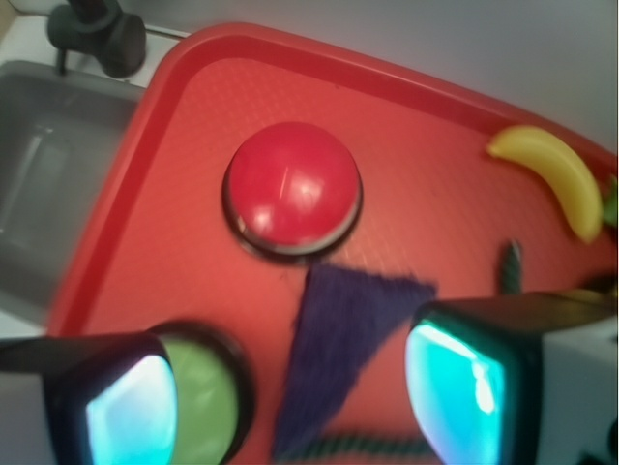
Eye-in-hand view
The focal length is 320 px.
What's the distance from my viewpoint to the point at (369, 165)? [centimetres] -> About 20.8 cm
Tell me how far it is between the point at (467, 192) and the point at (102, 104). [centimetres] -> About 26.4 cm
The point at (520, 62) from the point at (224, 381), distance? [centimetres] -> About 25.3 cm
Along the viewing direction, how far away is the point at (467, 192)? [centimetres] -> About 20.7 cm
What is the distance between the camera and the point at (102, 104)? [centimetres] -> About 22.3 cm
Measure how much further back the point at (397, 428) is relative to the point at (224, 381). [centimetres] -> About 2.5 cm
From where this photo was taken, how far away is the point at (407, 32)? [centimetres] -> About 19.5 cm
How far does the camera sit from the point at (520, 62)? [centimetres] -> About 18.5 cm
